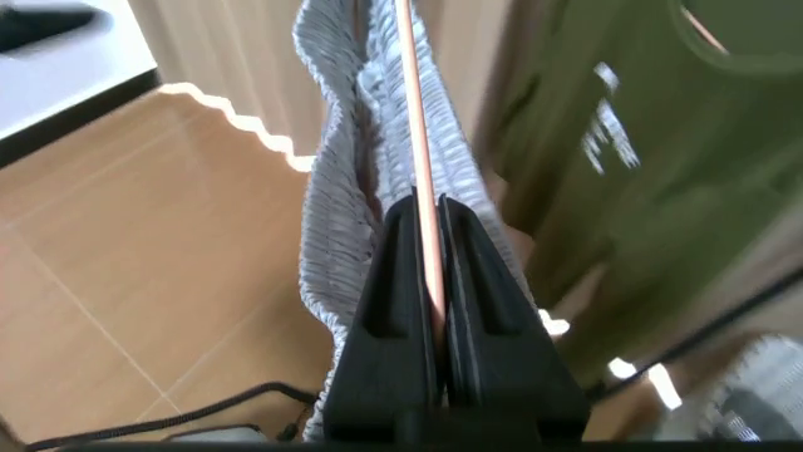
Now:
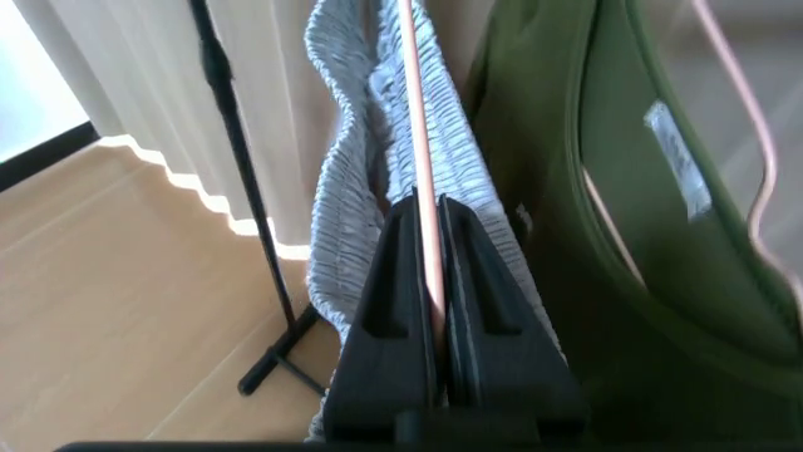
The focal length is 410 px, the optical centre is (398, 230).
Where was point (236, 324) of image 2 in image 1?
[299, 246]
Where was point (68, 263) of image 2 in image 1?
[144, 192]
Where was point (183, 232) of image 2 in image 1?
[245, 169]
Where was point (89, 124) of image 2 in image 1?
[155, 71]
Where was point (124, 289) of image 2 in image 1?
[196, 215]
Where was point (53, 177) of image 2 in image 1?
[123, 120]
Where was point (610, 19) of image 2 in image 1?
out of view
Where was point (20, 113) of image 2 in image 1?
[97, 58]
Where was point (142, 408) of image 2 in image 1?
[221, 312]
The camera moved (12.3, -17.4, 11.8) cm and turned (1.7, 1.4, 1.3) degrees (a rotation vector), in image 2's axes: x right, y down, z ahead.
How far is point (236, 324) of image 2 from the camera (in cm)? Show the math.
Same point in image 1: (299, 246)
Lens distortion: small
Corrected for the turn = (299, 246) rotated by (-1.7, -1.4, -1.3) degrees = (289, 261)
Parallax in y = 261 - 324 = -63 px
Pixels from centre = 261 - 230 = 31 px
Depth = (focal length * move down - pixels from centre * move ahead) / parallax = (410 * (-17.4) - 31 * 11.8) / (-63) = (-7134 - 365.8) / (-63) = -7499.8 / (-63) = 119.0 cm
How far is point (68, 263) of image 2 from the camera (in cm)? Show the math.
Same point in image 1: (144, 192)
Lens distortion: small
Corrected for the turn = (144, 192) rotated by (-1.7, -1.4, -1.3) degrees = (130, 210)
Parallax in x = 130 - 68 = 62 px
Pixels from centre = 130 - 398 = -268 px
Depth = (focal length * move right - pixels from centre * move ahead) / parallax = (410 * 12.3 - (-268) * 11.8) / 62 = (5043 - (-3162.4)) / 62 = 8205.4 / 62 = 132.3 cm
